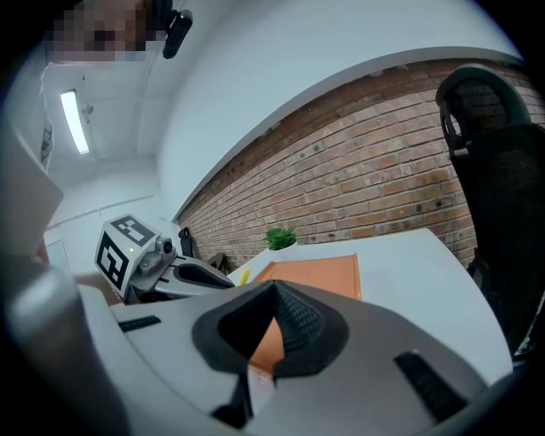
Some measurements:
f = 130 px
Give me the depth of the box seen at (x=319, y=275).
25.6 centimeters.
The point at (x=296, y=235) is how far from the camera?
81.5 centimeters.
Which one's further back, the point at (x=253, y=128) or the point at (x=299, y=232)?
The point at (x=299, y=232).
